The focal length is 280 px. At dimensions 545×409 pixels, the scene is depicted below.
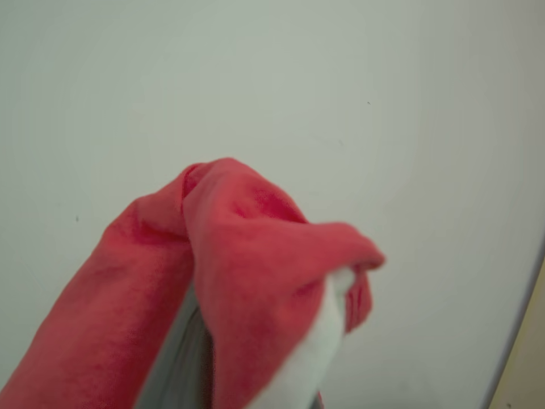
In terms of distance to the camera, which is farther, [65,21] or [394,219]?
[394,219]

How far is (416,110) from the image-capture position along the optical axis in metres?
0.640

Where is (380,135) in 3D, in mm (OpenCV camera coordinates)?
(221, -143, 620)

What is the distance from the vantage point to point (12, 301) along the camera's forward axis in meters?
0.343

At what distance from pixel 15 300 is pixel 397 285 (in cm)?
74.9

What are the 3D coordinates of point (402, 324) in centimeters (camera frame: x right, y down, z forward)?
(31.3, 29.2, 68.8)

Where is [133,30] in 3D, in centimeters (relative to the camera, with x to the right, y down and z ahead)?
(-20.0, -25.2, 38.7)

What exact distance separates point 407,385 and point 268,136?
72.1cm

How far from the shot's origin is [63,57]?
0.350 metres

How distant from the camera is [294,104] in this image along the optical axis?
55.6cm

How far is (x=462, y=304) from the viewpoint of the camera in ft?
2.408

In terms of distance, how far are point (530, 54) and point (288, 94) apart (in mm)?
602

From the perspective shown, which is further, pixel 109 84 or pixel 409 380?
pixel 409 380

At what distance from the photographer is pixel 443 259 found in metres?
0.703

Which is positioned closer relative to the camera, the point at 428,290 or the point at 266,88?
the point at 266,88

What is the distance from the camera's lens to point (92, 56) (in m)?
0.367

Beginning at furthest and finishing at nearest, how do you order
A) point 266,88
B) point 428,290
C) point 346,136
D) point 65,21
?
point 428,290 > point 346,136 > point 266,88 > point 65,21

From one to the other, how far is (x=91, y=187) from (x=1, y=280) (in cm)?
18.9

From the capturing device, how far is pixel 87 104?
1.211 feet

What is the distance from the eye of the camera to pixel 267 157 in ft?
1.746

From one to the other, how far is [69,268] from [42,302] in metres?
0.066

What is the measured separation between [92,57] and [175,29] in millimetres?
129

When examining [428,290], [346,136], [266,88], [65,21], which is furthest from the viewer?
[428,290]
